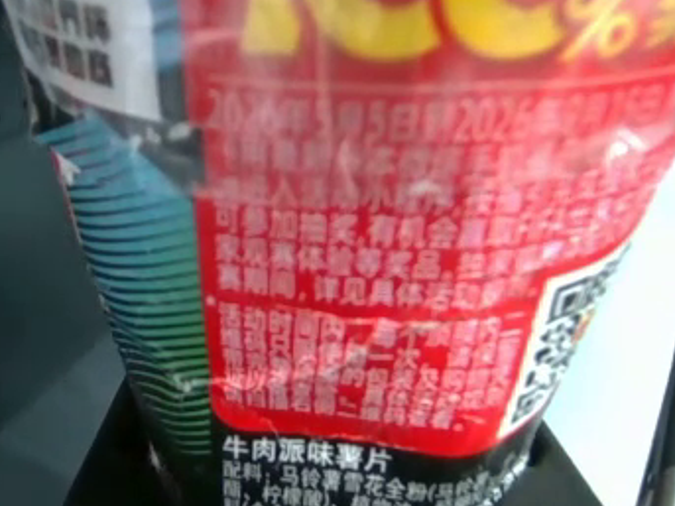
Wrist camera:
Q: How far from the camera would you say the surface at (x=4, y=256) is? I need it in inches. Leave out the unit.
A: 12.3
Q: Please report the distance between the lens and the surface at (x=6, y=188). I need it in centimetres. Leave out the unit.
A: 34.7
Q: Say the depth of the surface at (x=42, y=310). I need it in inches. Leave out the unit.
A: 11.7
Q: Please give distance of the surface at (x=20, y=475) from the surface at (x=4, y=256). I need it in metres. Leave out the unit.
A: 0.125
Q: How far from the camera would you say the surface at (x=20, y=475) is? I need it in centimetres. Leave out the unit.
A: 23.5
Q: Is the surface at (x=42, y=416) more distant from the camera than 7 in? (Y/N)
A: Y
